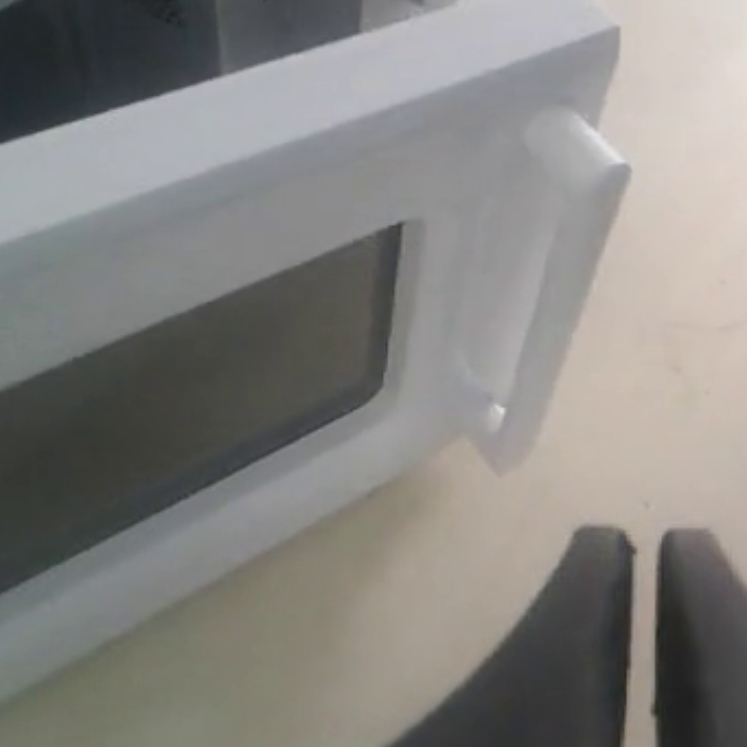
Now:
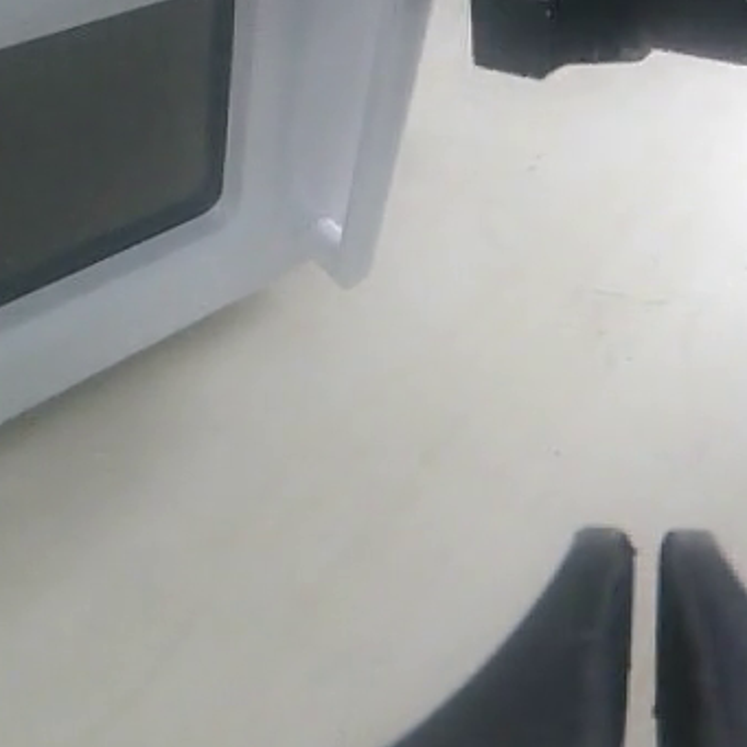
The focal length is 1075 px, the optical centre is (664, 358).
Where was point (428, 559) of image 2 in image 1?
hidden
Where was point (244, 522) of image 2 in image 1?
[352, 611]
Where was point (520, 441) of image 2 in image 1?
[610, 493]
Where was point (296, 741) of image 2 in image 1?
out of view
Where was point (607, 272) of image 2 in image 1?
[678, 301]
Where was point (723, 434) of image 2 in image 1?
out of view
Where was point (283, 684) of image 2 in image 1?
out of view
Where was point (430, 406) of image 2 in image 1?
[518, 467]
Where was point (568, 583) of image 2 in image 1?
on the gripper
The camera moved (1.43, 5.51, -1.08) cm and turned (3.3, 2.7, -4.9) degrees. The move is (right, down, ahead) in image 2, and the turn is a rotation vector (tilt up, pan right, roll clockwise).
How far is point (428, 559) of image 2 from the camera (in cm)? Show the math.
In image 1: hidden, so can't triangulate
Depth by eye ≈ 50.1 cm
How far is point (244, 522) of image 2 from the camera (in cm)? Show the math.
In image 1: (352, 611)
Lens distortion: small
With the camera's turn undone = (352, 611) rotated by (-3.3, -2.7, 4.9) degrees = (267, 651)
Shift in y = 651 − 522 = 129 px
Pixels from centre = 651 − 358 = 293 px
Depth = (focal length × move down − pixels from centre × move ahead) / shift = (1075 × 5.51 − 293 × (-1.08)) / 129 = (5923.25 − (-316.44)) / 129 = 6239.69 / 129 = 48.4 cm
